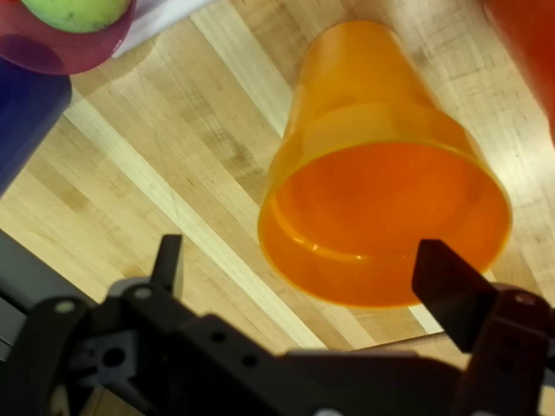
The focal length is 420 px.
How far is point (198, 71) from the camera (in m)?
0.29
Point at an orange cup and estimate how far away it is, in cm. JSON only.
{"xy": [381, 179], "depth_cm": 21.0}
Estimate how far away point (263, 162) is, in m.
0.33
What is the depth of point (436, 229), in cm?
19.1
